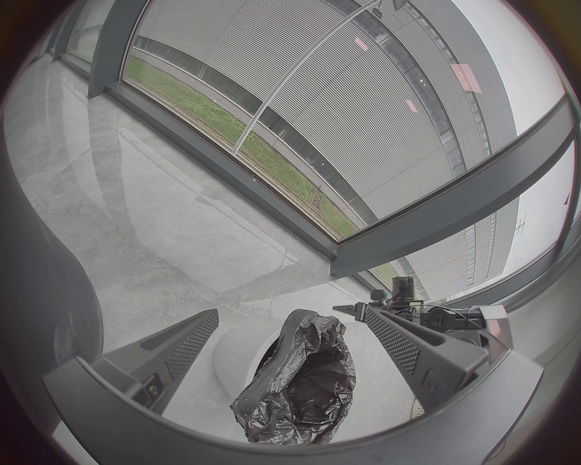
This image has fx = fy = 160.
<question>What distance is pixel column 247, row 215 from the camera at in mm?</question>
<answer>561</answer>
<question>distance from pixel column 247, row 215 to pixel column 302, row 336 in mm?</question>
<answer>455</answer>
<question>camera to pixel column 359, row 167 distance pls
Use mm.</question>
<answer>514</answer>
<question>Estimate how far from the lens pixel column 302, row 336 is. Use mm.</question>
<answer>201</answer>
<question>the depth at pixel column 224, row 338 in mm?</question>
<answer>336</answer>
<question>Would pixel column 221, row 284 be more than 200 millimetres from the camera in this shot? Return a boolean.</question>
<answer>True</answer>
<question>Which sits closer to the camera, pixel column 153, row 160 or pixel column 356, row 293, in this frame?</question>
<answer>pixel column 153, row 160</answer>
